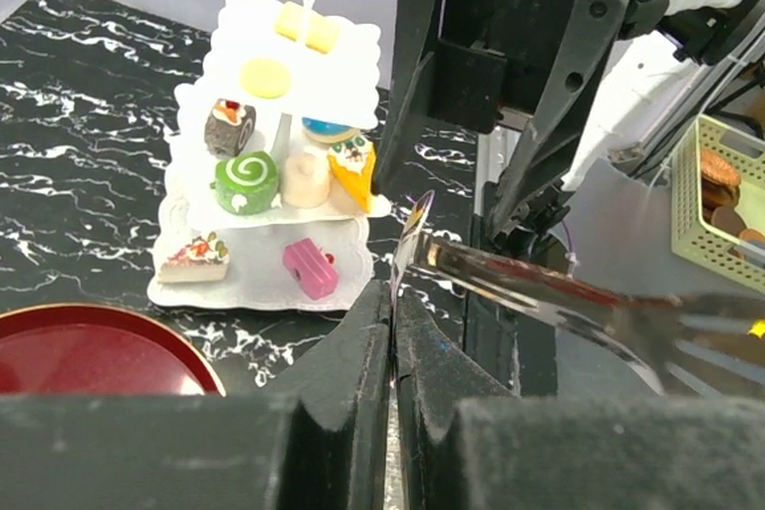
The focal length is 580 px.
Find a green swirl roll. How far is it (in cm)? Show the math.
Location: (247, 176)
Edge pixels: (215, 192), (277, 177)
Span in pixels = √((277 − 215)² + (192 − 177)²) = 64 px
Physical span ≈ 5.8 cm
Depth = focal length × physical span / span in pixels = 580 × 5.8 / 64 = 52.6 cm
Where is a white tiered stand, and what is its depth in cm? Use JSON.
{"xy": [333, 90], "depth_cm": 49.5}
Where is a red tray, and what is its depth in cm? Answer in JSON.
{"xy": [64, 347], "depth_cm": 54.7}
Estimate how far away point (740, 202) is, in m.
1.011
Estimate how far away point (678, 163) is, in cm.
100.4
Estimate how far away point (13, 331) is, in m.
0.538
